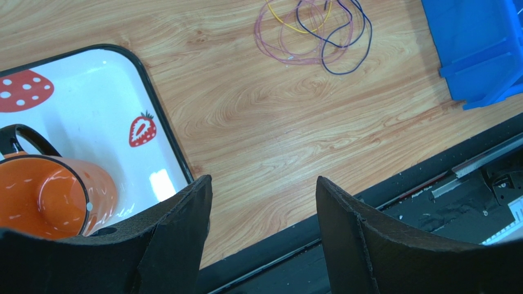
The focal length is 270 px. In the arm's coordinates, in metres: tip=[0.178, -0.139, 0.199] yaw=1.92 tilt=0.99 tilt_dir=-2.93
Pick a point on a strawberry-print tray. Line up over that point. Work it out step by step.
Strawberry-print tray: at (92, 104)
Where the gripper would land: (232, 179)
Error right in the image ≈ -0.165 m
Error up in the image ≈ 0.085 m
Image right, in the arm's axes = (cos(yaw), sin(yaw)) = (cos(1.92), sin(1.92)) = (-0.342, 0.940)
Image up, in the arm's axes = (-sin(yaw), cos(yaw)) = (-0.940, -0.342)
Move = error right · image right + error up · image up = -0.165 · (-0.342, 0.940) + 0.085 · (-0.940, -0.342) = (-0.023, -0.184) m
New position = tip + move = (0.178, -0.139) + (-0.023, -0.184) = (0.155, -0.323) m
Distance to move = √((-0.023)² + (-0.184)²) = 0.185 m
Lined up before moving (within 0.02 m)? 0.185 ≥ 0.02, so no
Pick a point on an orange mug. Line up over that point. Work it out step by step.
Orange mug: at (55, 196)
Where the gripper would land: (232, 179)
Error right in the image ≈ -0.194 m
Error up in the image ≈ -0.020 m
Image right, in the arm's axes = (cos(yaw), sin(yaw)) = (cos(1.92), sin(1.92)) = (-0.342, 0.940)
Image up, in the arm's axes = (-sin(yaw), cos(yaw)) = (-0.940, -0.342)
Move = error right · image right + error up · image up = -0.194 · (-0.342, 0.940) + (-0.020) · (-0.940, -0.342) = (0.085, -0.176) m
New position = tip + move = (0.178, -0.139) + (0.085, -0.176) = (0.263, -0.315) m
Distance to move = √(0.085² + (-0.176)²) = 0.195 m
Lined up before moving (within 0.02 m)? 0.195 ≥ 0.02, so no
